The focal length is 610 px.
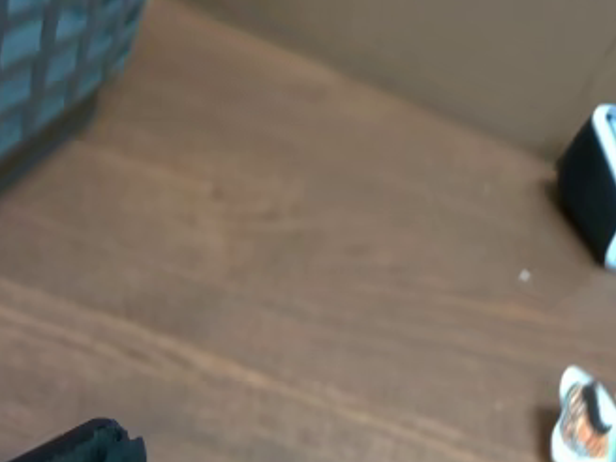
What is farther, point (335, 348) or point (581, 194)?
point (581, 194)

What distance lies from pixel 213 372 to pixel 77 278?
0.255 ft

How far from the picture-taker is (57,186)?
34.8 centimetres

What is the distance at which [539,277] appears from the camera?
42.4cm

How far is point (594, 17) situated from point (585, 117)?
0.311 ft

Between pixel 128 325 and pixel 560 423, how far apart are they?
0.213m

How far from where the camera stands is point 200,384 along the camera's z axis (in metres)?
0.276

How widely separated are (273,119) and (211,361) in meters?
0.239

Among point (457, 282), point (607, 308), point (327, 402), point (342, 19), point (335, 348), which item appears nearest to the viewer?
point (327, 402)

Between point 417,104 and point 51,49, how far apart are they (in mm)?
382

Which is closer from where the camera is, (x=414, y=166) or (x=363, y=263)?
(x=363, y=263)

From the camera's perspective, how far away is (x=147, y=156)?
1.287 ft

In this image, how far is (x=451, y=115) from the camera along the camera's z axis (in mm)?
593

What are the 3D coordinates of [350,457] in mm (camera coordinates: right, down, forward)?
(19, 99, 267)

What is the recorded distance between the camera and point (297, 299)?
13.14 inches

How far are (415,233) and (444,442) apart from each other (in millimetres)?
164

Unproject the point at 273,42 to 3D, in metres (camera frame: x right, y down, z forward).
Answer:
(-0.030, -0.177, 0.592)

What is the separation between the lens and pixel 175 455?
9.76 inches

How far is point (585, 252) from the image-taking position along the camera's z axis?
1.549 feet

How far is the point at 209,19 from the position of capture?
0.583 m

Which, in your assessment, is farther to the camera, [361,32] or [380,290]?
[361,32]

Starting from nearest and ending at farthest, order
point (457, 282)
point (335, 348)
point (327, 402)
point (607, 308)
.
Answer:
1. point (327, 402)
2. point (335, 348)
3. point (457, 282)
4. point (607, 308)

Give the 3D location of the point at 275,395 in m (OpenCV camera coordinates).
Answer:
(-0.014, 0.074, 0.282)
